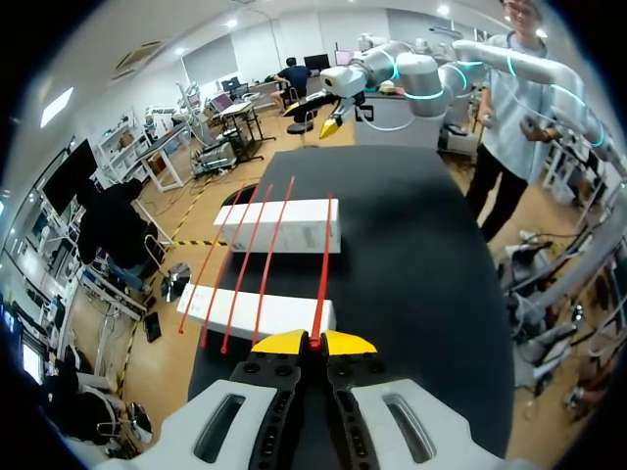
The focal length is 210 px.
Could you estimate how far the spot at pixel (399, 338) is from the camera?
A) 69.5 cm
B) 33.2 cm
B
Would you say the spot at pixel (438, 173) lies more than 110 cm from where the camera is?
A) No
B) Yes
A
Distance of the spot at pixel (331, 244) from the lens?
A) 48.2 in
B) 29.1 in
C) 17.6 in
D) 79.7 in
C
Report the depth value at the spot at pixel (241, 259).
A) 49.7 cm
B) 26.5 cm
A
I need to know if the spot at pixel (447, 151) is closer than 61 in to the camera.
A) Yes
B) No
B
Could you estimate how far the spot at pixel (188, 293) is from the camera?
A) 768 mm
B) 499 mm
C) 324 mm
C
